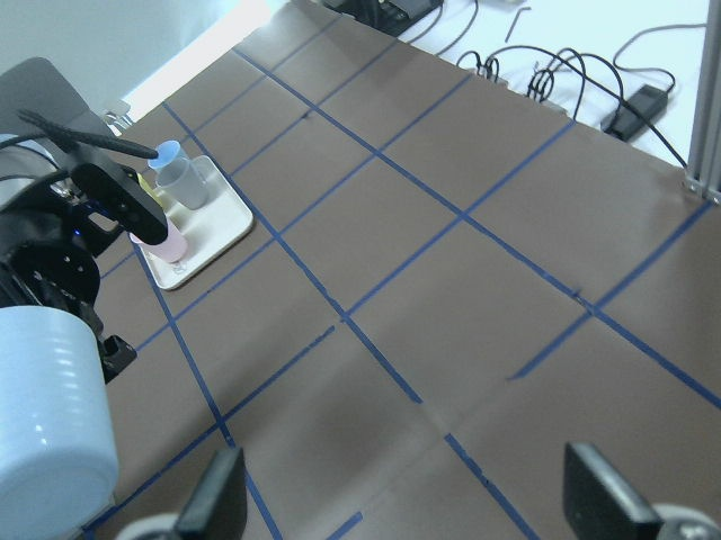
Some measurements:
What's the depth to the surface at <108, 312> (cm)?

Depth: 100 centimeters.

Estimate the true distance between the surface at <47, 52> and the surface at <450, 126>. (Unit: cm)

Roughly 194 centimeters.

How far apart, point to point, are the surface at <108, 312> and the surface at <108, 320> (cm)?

Straight line: 2 centimeters.

